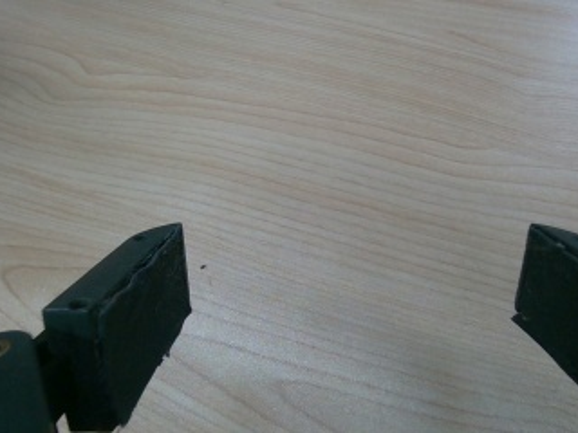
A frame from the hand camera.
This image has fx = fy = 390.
depth of pixel (450, 367)
Answer in cm.
Answer: 12.3 cm
Would you say pixel (577, 309) or pixel (224, 244) is farther from the camera?
Answer: Pixel (224, 244)
Tell me: pixel (371, 359) or pixel (304, 147), which is nearer the camera?
Answer: Pixel (371, 359)
Give me the range from the camera to pixel (515, 269). Answer in cm.
Answer: 14.0 cm
